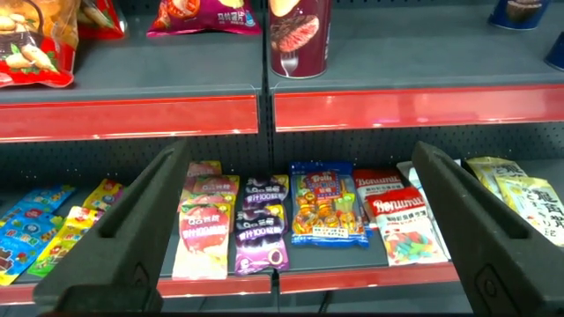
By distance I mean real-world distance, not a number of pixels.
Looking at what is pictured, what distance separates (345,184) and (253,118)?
1.487ft

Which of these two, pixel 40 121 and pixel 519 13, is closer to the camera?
pixel 40 121

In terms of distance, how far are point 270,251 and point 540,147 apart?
81.5 cm

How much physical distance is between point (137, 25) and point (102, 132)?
0.26 meters

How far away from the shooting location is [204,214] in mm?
630

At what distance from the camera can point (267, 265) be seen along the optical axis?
22.49 inches

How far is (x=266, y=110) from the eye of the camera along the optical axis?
11.83 inches

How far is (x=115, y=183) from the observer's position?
0.74m

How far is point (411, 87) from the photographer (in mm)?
285

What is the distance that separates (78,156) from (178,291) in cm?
42.1

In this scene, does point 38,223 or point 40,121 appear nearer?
point 40,121

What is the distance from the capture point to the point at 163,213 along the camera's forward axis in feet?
0.32

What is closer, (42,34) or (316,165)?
(42,34)

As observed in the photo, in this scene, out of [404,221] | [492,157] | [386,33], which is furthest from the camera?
[492,157]

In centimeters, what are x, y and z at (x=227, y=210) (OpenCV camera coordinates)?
(-12.2, 10.4, 63.8)

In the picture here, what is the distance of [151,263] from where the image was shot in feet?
0.29

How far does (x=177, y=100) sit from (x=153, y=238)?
22.7 cm

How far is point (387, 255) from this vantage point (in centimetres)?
60.0

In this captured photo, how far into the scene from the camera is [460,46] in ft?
1.20

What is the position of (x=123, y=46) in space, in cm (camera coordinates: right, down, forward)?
(-22.4, -16.7, 40.1)

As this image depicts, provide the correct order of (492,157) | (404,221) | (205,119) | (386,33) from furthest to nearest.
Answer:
(492,157)
(404,221)
(386,33)
(205,119)

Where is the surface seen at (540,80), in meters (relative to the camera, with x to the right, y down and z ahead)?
(0.262, -0.085, 0.290)

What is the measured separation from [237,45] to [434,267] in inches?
22.22
